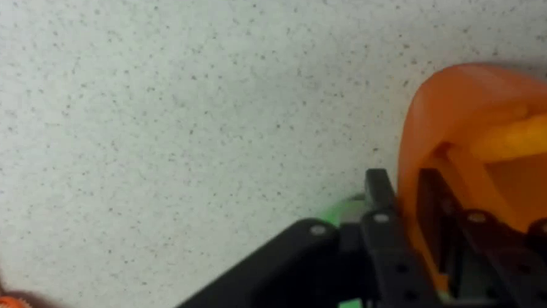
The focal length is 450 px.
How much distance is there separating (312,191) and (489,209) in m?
0.10

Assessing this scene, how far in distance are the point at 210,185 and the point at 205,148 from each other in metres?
0.02

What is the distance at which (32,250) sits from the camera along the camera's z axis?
278mm

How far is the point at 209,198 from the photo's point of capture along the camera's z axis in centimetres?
24.4

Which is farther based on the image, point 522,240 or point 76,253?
point 76,253

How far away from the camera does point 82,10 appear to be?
0.21 m

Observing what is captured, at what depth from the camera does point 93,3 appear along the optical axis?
0.666 feet

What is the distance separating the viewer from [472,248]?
0.11 metres

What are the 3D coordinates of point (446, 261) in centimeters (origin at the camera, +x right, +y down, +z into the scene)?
(5.3, 3.3, 13.5)

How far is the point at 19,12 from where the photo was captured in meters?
0.21

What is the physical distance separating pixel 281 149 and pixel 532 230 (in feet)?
0.42

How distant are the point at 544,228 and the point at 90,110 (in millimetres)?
202

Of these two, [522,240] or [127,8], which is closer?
[522,240]

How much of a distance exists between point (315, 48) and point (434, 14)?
0.173 ft

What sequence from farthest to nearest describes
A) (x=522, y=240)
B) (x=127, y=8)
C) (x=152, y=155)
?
(x=152, y=155)
(x=127, y=8)
(x=522, y=240)

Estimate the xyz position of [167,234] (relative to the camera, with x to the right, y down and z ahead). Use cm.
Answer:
(-5.8, 4.5, 25.9)

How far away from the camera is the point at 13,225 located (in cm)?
27.0

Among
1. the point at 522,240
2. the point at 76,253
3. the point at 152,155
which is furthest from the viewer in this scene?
the point at 76,253

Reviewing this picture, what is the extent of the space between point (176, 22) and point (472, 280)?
0.16m

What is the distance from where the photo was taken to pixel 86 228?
26.5cm

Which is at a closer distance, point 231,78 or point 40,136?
point 231,78

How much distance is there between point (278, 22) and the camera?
195 mm

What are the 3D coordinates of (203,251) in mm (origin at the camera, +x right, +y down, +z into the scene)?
(-39, 55, 262)
